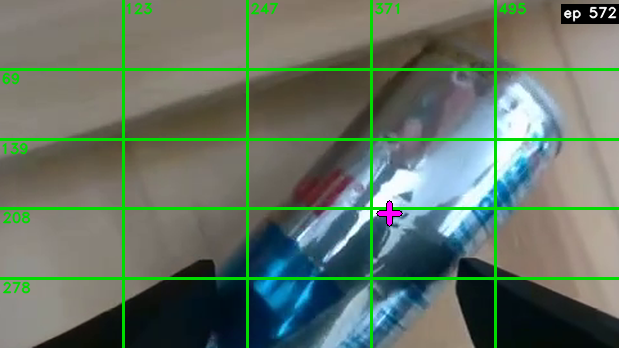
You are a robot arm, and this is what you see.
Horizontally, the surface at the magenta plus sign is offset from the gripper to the right.
